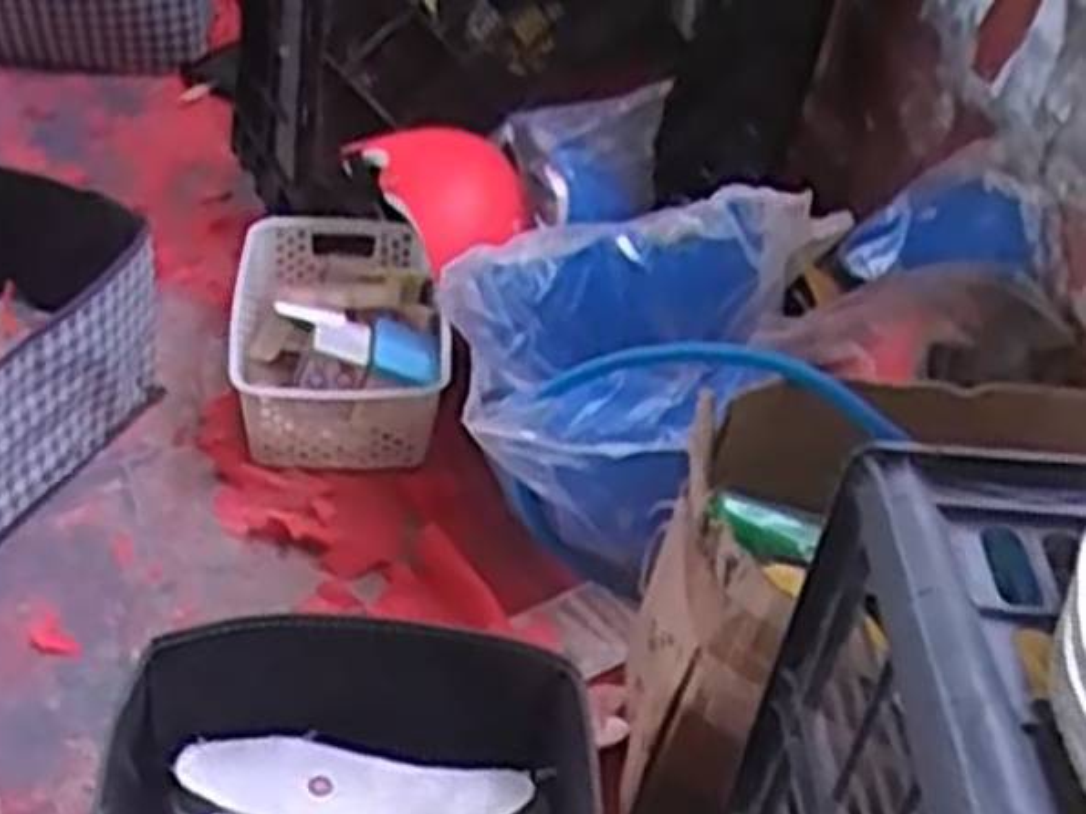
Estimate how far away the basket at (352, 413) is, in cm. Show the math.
Opposite edges: (338, 217), (338, 469)
Real size ≈ 23.9 cm
Size in the image = 469 − 217 = 252 px
Focal length ≈ 1450 px
Distance = focal length × real size / size in the image = 1450 × 23.9 / 252 = 137.5 cm
